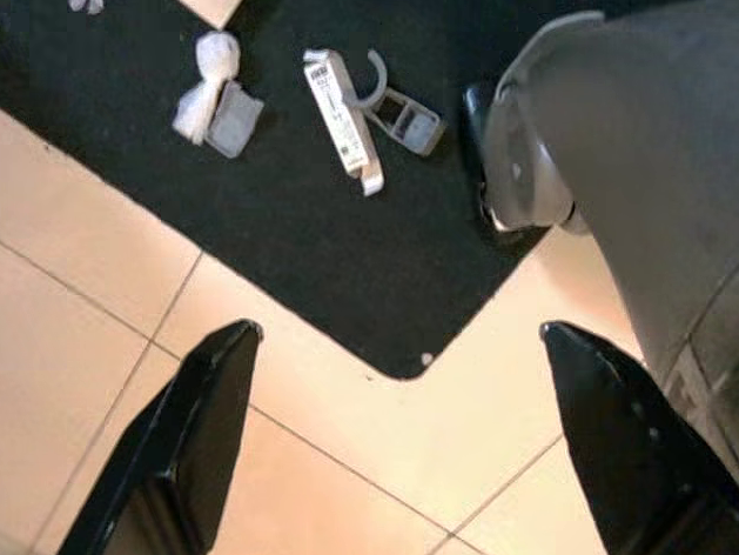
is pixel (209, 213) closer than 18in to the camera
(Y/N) N
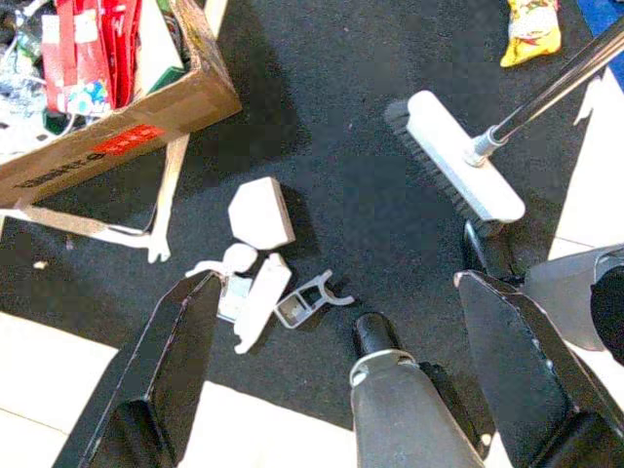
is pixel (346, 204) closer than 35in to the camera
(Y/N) Y
